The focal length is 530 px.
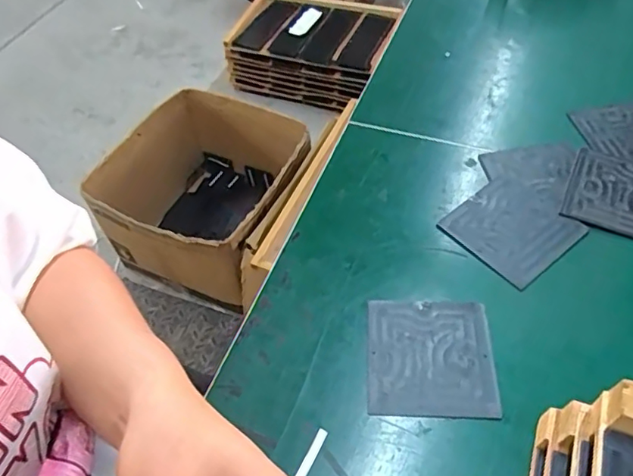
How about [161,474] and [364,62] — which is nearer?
[161,474]

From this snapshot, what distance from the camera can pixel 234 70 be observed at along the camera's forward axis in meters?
1.62

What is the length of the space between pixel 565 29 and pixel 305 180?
60.8 centimetres

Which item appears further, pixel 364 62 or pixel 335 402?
pixel 364 62

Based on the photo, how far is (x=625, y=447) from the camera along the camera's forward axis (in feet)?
0.78

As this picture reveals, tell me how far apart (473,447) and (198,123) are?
1.14m

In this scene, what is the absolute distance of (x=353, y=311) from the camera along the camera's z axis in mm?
372

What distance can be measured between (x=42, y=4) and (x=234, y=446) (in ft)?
8.01

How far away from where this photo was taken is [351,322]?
0.37 m

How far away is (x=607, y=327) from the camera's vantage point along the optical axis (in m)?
0.35

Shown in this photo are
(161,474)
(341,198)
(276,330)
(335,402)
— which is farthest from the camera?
(341,198)

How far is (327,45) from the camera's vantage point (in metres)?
1.53

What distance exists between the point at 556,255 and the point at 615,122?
0.529 ft

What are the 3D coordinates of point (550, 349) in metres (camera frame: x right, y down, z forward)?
(0.151, 0.072, 0.344)

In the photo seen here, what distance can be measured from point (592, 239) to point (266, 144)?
0.93 metres

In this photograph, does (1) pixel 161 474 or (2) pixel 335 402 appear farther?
(2) pixel 335 402

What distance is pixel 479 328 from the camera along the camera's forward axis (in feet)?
1.17

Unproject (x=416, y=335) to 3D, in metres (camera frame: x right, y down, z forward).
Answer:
(0.066, 0.065, 0.354)

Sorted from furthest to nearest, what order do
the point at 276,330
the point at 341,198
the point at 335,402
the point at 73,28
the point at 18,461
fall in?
1. the point at 73,28
2. the point at 341,198
3. the point at 276,330
4. the point at 335,402
5. the point at 18,461

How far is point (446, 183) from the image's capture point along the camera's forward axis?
43.8 cm

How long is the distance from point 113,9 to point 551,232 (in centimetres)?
208.6

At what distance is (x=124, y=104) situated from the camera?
1738mm

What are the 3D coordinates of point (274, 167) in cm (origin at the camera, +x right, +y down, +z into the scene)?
(-10.0, -16.9, 127.2)
